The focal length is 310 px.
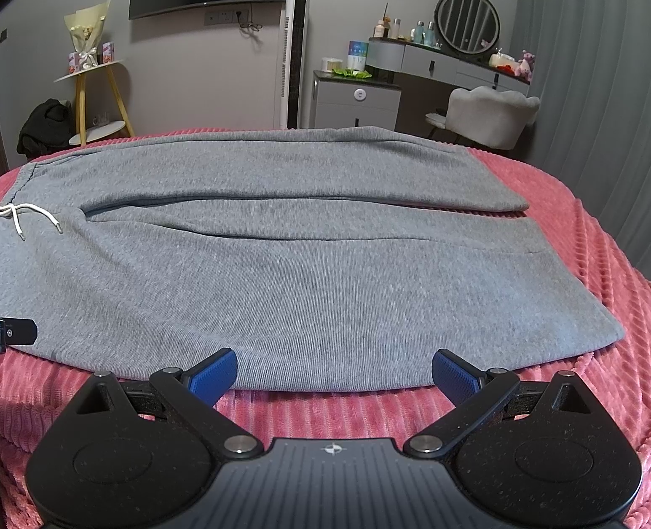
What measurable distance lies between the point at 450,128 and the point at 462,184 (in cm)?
118.3

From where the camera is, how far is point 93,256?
253 millimetres

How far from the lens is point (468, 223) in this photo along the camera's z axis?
36.7 cm

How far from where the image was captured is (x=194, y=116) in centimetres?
177.2

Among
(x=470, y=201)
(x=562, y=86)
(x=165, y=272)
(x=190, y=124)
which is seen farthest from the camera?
(x=190, y=124)

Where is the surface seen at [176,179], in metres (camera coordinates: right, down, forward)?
(-0.190, -0.110, 0.359)

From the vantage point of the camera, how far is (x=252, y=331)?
0.21 meters

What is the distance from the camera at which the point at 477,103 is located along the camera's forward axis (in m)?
1.23

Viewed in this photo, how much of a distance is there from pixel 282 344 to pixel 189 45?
82.79 inches

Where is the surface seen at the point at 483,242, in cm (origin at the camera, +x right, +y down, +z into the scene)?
(18.5, -2.8, 33.6)

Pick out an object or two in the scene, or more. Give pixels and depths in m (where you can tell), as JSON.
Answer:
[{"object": "grey cabinet", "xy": [355, 106], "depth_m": 1.450}, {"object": "round mirror", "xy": [467, 22]}, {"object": "white chair", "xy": [490, 115], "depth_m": 1.245}, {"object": "yellow-legged side table", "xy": [81, 108]}, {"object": "blanket", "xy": [604, 372]}, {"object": "dark bag", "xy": [42, 126]}]

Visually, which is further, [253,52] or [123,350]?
[253,52]

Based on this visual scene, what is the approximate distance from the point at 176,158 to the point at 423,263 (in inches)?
14.53

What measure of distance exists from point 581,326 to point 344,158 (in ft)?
1.37

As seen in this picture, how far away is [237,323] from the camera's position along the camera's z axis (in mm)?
216

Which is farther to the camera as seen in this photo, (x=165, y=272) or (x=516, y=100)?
(x=516, y=100)

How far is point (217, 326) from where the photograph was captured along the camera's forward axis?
0.21m

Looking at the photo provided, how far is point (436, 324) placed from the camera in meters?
0.23
